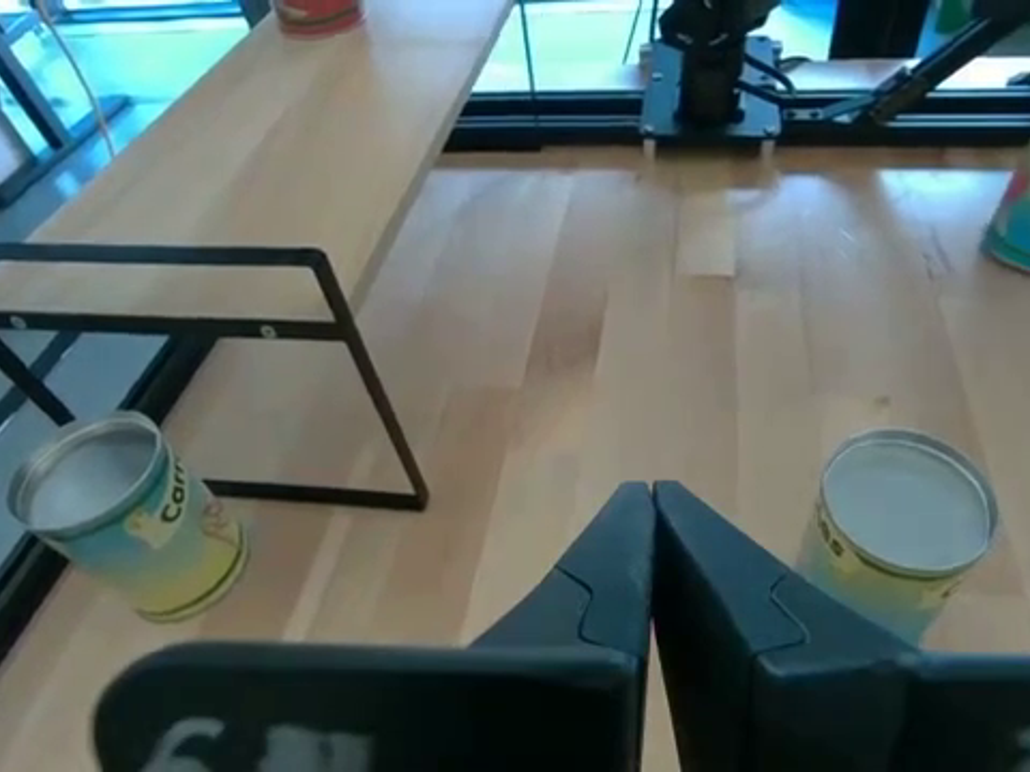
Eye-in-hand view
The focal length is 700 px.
What's the span of the blue-labelled can located at column 110, row 500 along its longest direction, in inches? Round it.
4 in.
What's nearer the camera in this picture, the yellowish can located at column 906, row 515 or the blue-labelled can located at column 110, row 500?
The yellowish can.
Distance between the yellowish can located at column 906, row 515 and the blue-labelled can located at column 110, row 500 please
Answer in inches. Round it.
14 in.
